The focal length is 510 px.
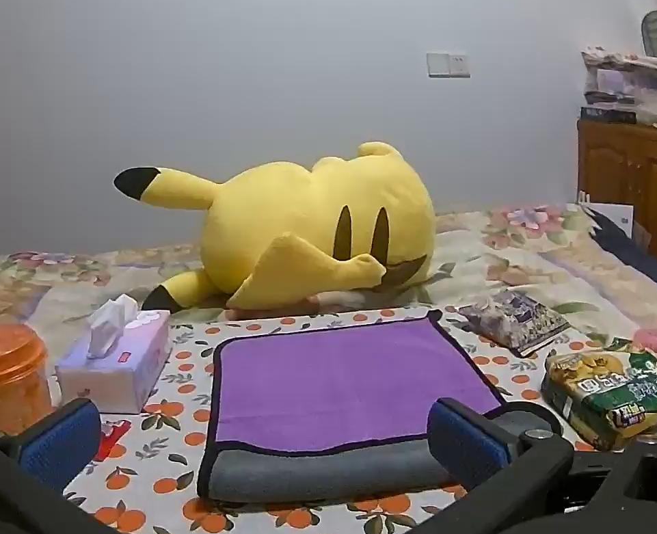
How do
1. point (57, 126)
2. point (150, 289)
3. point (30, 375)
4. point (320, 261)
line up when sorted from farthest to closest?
point (57, 126) > point (150, 289) > point (320, 261) > point (30, 375)

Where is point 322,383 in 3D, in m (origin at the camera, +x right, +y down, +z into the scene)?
(-0.005, 0.126, 0.540)

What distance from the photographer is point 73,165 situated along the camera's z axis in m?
1.710

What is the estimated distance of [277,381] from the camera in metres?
0.549

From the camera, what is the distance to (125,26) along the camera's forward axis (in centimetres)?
159.1

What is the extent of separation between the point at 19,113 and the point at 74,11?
17.57 inches

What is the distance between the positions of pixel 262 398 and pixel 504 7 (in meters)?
1.879

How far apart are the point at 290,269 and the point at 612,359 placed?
442 millimetres

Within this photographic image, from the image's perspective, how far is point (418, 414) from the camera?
0.480m

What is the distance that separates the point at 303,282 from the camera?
736 mm

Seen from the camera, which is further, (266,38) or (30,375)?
(266,38)

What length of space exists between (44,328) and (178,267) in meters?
0.341

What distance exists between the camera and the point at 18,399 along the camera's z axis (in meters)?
0.335

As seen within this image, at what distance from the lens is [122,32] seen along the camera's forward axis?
1.595 metres

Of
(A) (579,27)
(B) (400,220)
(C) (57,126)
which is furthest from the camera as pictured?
(A) (579,27)

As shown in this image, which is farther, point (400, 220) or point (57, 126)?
point (57, 126)

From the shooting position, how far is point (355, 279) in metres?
0.761

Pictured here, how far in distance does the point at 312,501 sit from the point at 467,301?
51.4cm

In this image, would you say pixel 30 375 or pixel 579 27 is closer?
pixel 30 375

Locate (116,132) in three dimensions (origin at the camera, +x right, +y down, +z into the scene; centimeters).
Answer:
(-76.3, -49.9, 170.4)

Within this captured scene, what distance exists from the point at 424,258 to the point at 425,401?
1.205 feet

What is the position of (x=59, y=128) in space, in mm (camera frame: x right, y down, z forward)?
(-989, -531, 1660)

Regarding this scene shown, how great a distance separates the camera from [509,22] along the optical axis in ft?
5.836
